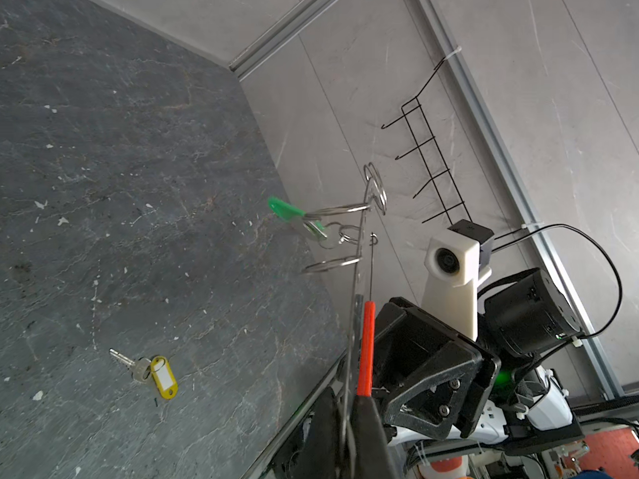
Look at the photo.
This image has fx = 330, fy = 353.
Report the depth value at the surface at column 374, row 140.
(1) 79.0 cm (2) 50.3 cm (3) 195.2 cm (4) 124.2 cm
(1)
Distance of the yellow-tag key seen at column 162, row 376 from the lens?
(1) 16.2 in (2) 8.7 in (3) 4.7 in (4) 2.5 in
(1)
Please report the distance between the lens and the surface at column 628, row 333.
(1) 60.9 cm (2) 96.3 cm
(1)
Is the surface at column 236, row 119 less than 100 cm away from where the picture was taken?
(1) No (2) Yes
(2)
